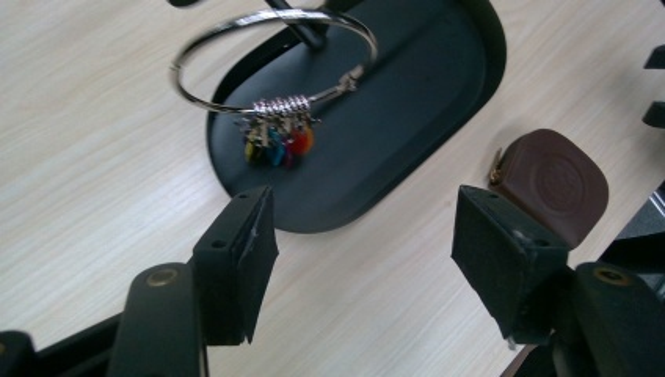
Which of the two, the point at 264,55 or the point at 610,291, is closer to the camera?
the point at 610,291

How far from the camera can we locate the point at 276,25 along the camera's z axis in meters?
0.296

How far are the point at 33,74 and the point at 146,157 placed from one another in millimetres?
99

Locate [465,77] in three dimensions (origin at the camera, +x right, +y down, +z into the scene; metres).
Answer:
(0.130, -0.109, 0.333)

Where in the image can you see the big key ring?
[270,58]

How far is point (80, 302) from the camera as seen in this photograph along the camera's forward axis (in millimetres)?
242

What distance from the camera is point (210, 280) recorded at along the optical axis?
7.0cm

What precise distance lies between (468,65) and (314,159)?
0.602 feet

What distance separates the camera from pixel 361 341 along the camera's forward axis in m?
0.285

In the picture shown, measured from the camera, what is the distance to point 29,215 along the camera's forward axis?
0.240 meters

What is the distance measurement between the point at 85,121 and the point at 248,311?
25.6cm

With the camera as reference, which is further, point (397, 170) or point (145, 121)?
point (397, 170)

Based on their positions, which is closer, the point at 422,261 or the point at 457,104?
the point at 422,261

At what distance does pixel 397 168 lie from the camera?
1.009 feet

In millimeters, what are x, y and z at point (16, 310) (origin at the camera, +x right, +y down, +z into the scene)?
(-218, 84, 233)

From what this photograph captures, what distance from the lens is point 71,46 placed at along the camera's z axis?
25.8 centimetres

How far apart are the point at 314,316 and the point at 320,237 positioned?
64 mm

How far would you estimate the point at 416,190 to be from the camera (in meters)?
0.310
